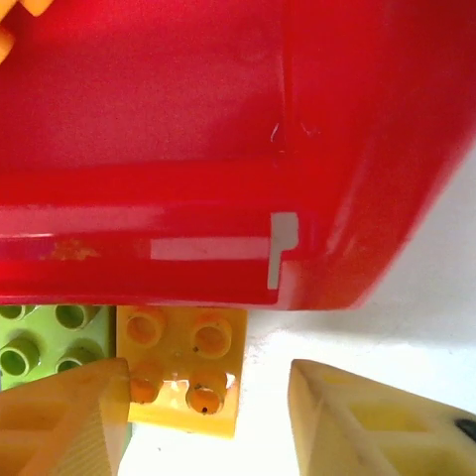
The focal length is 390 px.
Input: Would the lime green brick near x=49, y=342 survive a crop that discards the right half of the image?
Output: yes
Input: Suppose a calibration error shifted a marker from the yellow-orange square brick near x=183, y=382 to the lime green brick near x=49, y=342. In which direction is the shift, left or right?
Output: left
